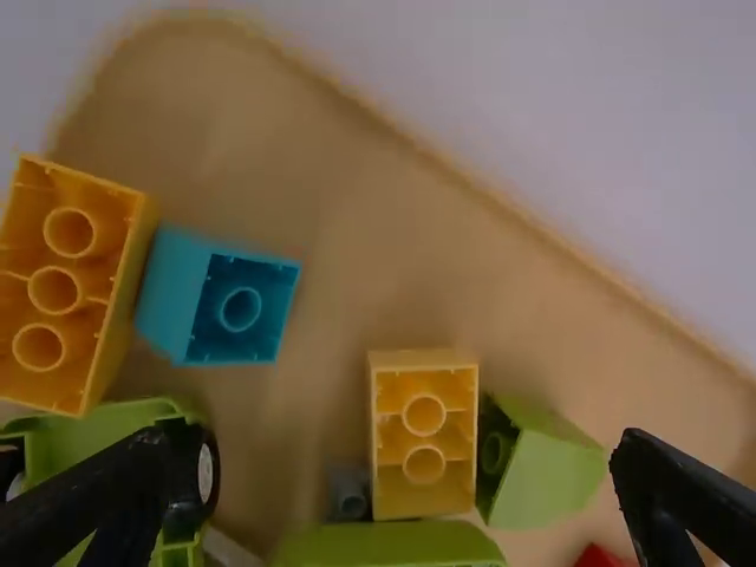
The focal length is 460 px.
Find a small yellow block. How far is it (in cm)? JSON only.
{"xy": [425, 396], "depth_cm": 13.8}
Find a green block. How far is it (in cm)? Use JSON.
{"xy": [551, 471], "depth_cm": 13.7}
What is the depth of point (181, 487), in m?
0.130
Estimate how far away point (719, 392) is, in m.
0.173
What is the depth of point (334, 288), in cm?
15.3
